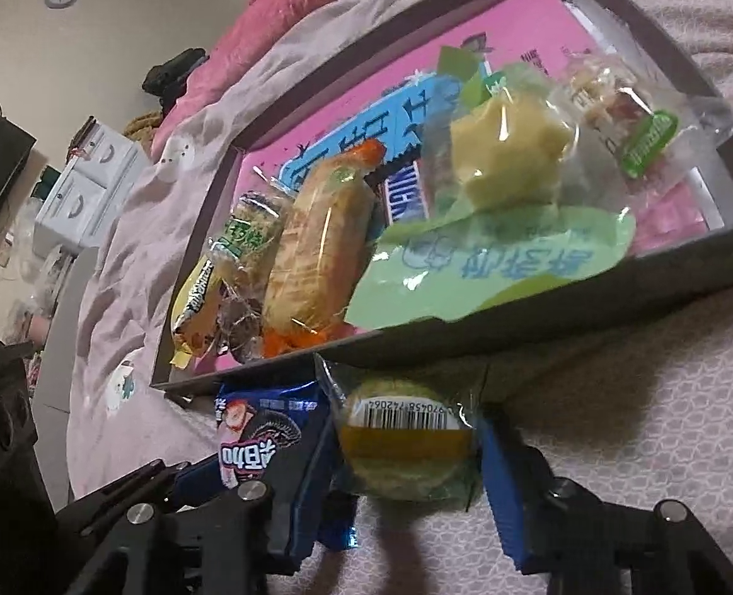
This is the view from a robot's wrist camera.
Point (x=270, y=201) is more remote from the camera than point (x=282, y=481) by 12.4 cm.
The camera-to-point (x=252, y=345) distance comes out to 17.4 cm.
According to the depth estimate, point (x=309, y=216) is 16.8 cm from the camera.
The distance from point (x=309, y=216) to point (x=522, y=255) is 10.5 cm.
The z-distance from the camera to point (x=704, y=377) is 6.7 cm.
